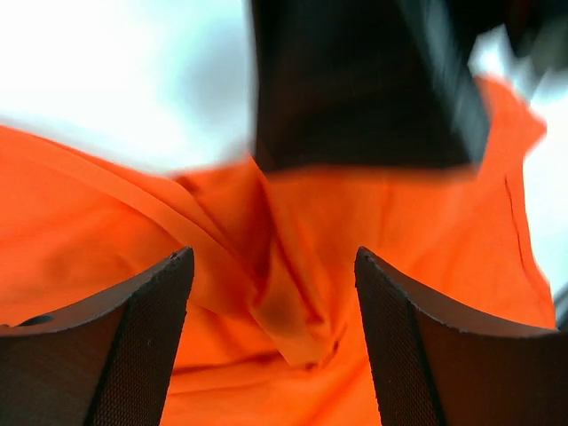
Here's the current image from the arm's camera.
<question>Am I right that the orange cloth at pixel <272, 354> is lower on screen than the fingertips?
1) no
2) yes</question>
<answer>2) yes</answer>
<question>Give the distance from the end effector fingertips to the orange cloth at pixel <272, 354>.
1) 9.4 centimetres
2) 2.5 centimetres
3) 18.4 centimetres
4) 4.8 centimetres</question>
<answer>1) 9.4 centimetres</answer>
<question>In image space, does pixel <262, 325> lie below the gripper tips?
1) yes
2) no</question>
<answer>1) yes</answer>
